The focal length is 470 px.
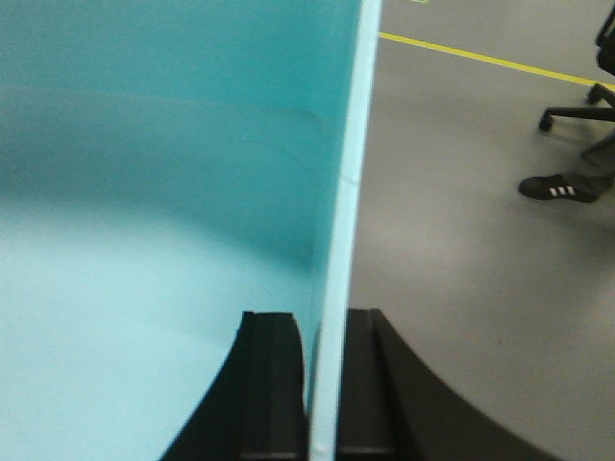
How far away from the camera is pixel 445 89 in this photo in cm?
200.9

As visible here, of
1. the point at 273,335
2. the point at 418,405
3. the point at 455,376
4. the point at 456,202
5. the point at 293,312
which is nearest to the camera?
the point at 418,405

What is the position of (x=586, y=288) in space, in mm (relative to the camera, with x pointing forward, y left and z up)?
(1439, -838, -222)

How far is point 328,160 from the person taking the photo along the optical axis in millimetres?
225

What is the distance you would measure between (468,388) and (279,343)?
1.28 m

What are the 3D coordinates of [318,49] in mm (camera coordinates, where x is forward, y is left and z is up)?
(247, -6, 86)

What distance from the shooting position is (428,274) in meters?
1.42

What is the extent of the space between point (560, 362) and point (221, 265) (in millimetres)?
1359

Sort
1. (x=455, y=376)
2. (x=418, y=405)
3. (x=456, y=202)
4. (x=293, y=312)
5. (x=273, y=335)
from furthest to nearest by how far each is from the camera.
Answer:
(x=456, y=202)
(x=455, y=376)
(x=293, y=312)
(x=273, y=335)
(x=418, y=405)

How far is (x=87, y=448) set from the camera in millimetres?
207

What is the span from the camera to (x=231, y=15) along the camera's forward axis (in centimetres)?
24.1

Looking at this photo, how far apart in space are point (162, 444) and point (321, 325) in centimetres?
15.4

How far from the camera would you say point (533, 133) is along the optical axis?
1.90m

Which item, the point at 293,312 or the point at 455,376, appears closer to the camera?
the point at 293,312

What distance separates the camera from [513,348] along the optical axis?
130.3 cm

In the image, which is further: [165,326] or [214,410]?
[165,326]

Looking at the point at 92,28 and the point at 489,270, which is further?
the point at 489,270

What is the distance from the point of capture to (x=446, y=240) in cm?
150.8

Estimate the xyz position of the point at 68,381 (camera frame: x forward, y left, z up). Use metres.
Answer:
(0.217, 0.108, -0.076)

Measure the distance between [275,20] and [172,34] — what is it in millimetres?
56

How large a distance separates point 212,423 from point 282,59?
210mm

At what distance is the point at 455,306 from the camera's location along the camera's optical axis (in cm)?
136.2

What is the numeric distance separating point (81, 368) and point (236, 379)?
159 millimetres
